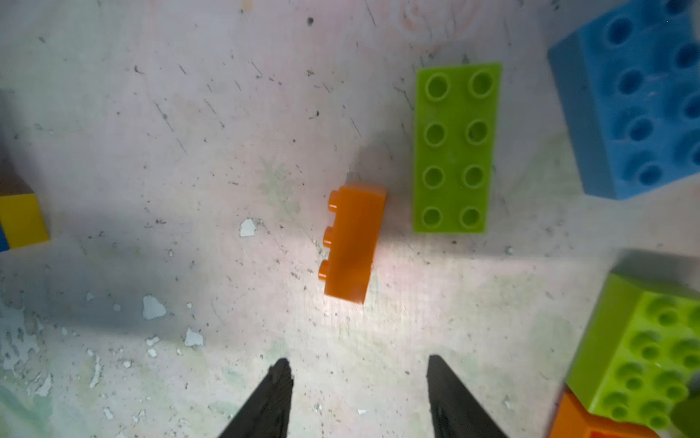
(1) Turning the picture a quarter turn clockwise, is the blue brick seen at (x=625, y=70) then below or above the green brick seen at (x=455, y=92)?
Solution: Below.
(2) In a mirror-image copy of this picture, where would the green brick seen at (x=455, y=92) be relative to the blue brick seen at (x=625, y=70): right or left?
Solution: Right.
(3) If this image loads line by line from the top down, which of the blue brick seen at (x=625, y=70) or the orange brick seen at (x=361, y=206) appears on screen first?
Solution: The blue brick.
(4) With pixel rows counted downward from the top edge, which has the larger row number, the orange brick seen at (x=361, y=206) or the green brick seen at (x=455, y=92)?
Solution: The orange brick.
